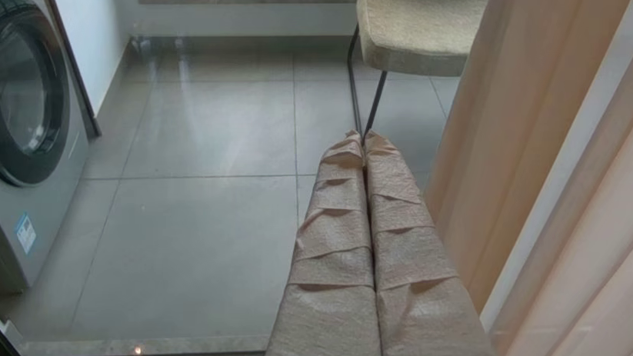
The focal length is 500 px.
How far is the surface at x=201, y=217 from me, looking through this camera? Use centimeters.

148.3 cm

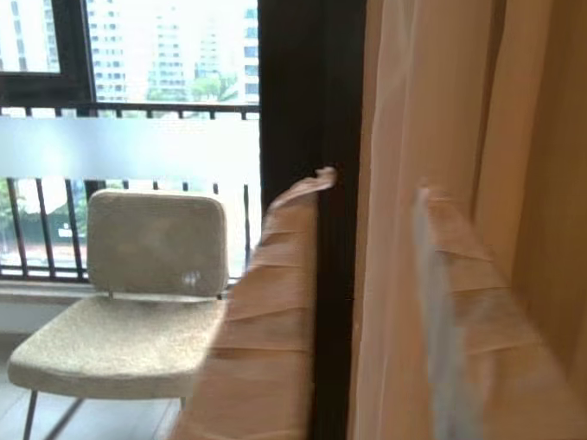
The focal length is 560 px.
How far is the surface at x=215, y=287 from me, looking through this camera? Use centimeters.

184.1 cm

